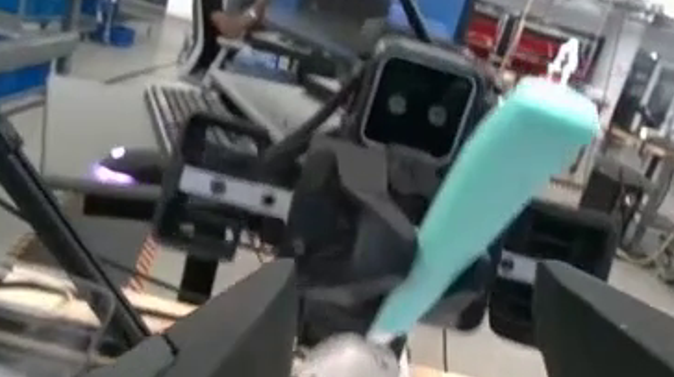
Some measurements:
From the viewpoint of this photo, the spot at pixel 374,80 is 25.8 centimeters away.
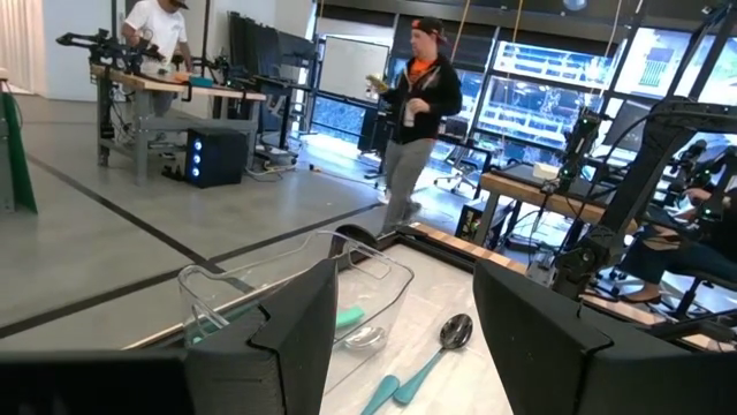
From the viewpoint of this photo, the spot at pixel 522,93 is 428.0 centimeters away.
